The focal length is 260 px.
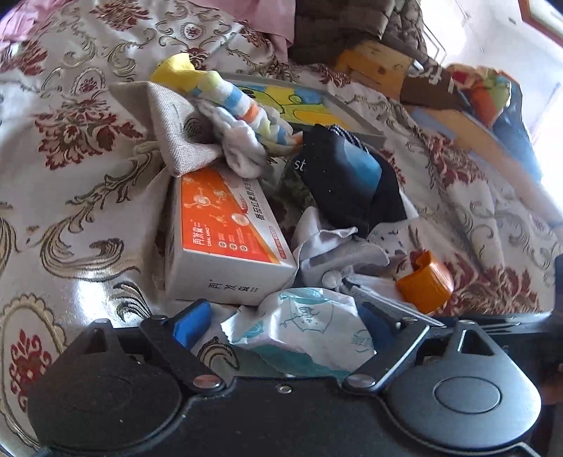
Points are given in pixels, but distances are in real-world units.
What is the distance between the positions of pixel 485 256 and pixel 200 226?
15.92 inches

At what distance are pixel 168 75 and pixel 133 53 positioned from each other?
36.1 centimetres

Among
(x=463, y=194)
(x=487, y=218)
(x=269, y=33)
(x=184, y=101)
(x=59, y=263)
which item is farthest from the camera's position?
(x=269, y=33)

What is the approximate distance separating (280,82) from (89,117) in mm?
425

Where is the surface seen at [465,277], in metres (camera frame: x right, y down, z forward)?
(0.247, 0.047, 0.297)

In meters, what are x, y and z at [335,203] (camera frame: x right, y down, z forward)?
(0.042, -0.033, 0.216)

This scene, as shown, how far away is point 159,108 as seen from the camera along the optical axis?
13.1 cm

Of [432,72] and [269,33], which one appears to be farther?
[269,33]

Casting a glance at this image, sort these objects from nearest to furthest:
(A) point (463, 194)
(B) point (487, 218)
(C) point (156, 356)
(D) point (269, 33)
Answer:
(C) point (156, 356) → (B) point (487, 218) → (A) point (463, 194) → (D) point (269, 33)

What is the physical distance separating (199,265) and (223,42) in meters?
0.593

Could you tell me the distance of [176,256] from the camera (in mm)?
133

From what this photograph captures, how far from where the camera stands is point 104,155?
213 mm

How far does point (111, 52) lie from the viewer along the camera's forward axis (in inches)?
12.36

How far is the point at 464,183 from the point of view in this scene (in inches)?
15.31

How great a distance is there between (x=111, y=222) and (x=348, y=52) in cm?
85.3

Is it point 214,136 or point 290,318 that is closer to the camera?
point 290,318

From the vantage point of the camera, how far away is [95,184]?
180mm

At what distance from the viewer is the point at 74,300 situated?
9.8 centimetres

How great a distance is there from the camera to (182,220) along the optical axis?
0.475 feet

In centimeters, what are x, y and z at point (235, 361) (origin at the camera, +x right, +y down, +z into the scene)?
(-2.6, 6.3, 12.8)

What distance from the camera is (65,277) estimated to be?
0.103 metres
